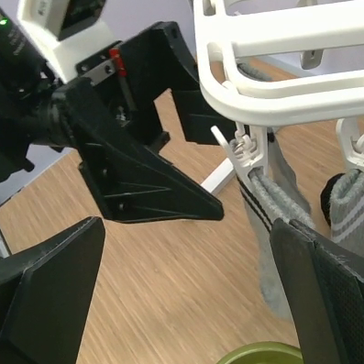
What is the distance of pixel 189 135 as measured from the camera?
0.32 metres

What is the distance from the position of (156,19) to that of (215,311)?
2.346 feet

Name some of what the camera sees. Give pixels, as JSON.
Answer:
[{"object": "grey sock", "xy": [266, 228]}]

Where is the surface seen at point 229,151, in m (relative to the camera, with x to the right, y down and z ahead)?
(0.026, -0.017, 0.194)

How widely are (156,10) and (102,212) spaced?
781mm

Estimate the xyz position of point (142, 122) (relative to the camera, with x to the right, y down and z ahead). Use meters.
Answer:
(-0.031, -0.047, 0.288)

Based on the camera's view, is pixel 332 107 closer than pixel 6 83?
Yes

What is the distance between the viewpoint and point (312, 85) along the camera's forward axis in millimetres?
148

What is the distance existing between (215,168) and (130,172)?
0.48m

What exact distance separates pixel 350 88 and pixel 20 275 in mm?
140

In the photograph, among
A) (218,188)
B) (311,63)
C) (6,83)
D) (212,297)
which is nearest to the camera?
(311,63)

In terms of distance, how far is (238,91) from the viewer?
0.516 ft

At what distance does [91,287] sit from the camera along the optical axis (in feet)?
0.45

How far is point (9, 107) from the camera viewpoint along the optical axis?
10.98 inches

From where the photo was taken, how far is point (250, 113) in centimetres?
14.6

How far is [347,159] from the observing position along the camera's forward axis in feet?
0.60

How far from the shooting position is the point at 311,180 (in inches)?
24.17

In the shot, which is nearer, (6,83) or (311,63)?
(311,63)
